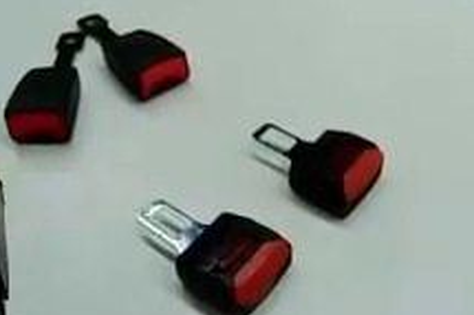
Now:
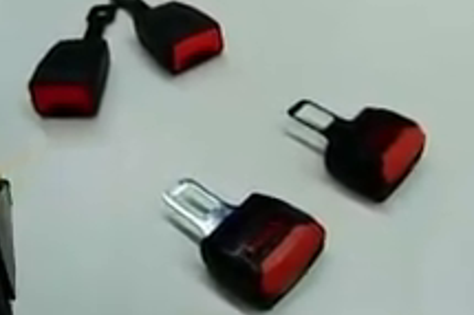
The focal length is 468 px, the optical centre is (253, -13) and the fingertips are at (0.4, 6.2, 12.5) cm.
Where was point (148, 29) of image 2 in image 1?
[117, 56]
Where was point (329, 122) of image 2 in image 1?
[292, 144]
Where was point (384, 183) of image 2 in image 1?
[345, 202]
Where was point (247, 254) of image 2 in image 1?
[219, 270]
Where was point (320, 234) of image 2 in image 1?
[288, 250]
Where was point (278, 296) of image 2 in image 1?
[251, 308]
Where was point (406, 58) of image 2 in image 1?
[369, 77]
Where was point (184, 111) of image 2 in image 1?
[153, 136]
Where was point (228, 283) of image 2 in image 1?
[202, 297]
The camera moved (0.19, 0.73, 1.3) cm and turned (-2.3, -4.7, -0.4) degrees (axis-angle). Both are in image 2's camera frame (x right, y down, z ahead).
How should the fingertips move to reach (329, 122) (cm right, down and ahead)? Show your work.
In image 1: (292, 144)
Lens distortion: small
Corrected for the turn = (292, 144) rotated by (2.3, 4.7, 0.4) degrees = (329, 125)
Parallax in y = 125 − 122 = 3 px, too small to triangulate
Depth ≈ 29.0 cm
Right of the camera ≈ 4.9 cm
Down from the camera ≈ 8.7 cm
Offset = (right, down, depth) − fingertips = (4.9, 8.7, 29.0) − (0.4, 6.2, 12.5) = (4.5, 2.5, 16.5) cm
Would closing now pinch that exact spot? no
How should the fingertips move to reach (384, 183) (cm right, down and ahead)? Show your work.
In image 1: (345, 202)
Lens distortion: too large to triangulate
Depth ≈ 23.7 cm
Right of the camera ≈ 7.3 cm
Down from the camera ≈ 10.9 cm
Offset = (right, down, depth) − fingertips = (7.3, 10.9, 23.7) − (0.4, 6.2, 12.5) = (6.9, 4.7, 11.2) cm
Would closing now pinch that exact spot? no
